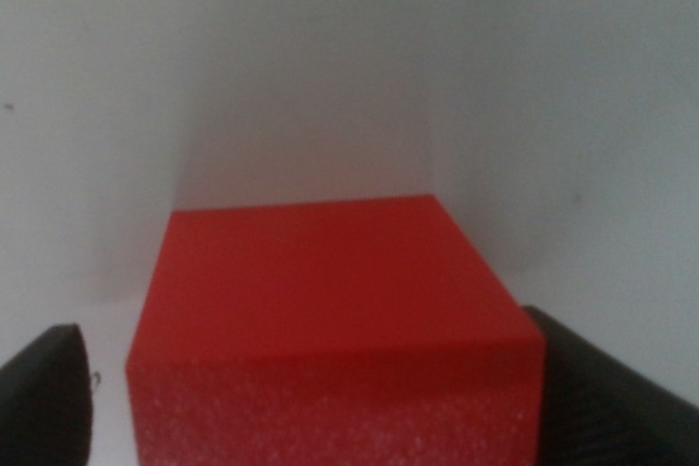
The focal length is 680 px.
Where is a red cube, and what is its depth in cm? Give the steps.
Position in the image: (333, 324)
Endpoints: (136, 330), (538, 330)
Apparent size = 538 - 136 = 402 px
True size ≈ 5.5 cm
Depth = focal length * true size / apparent size = 680 * 5.5 / 402 = 9.3 cm
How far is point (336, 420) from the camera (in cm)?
9.2
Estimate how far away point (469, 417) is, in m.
0.094
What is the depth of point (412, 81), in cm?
12.8
